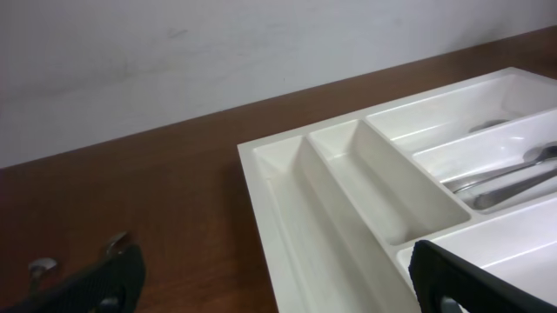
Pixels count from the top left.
The left-right offset of the metal spoon near (465, 183) with respect to the end effector is 21.0 centimeters right.
To be level with the metal spoon near (465, 183), the gripper must still advance 20.2 centimeters.
